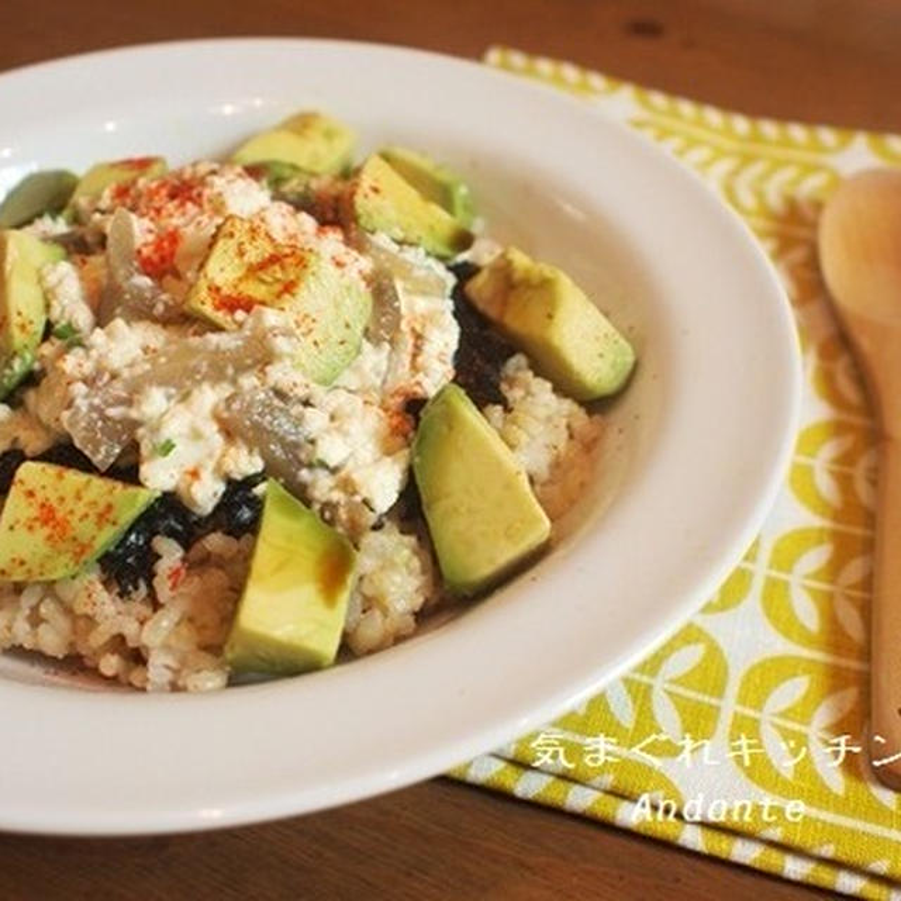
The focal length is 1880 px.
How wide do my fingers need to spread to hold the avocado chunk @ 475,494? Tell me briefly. Probably around 2.0 cm.
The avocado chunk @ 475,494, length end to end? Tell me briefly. About 3.6 cm, I think.
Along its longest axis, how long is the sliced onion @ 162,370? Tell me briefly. Estimated 3.9 cm.
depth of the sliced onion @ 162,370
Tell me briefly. Approximately 35.1 cm.
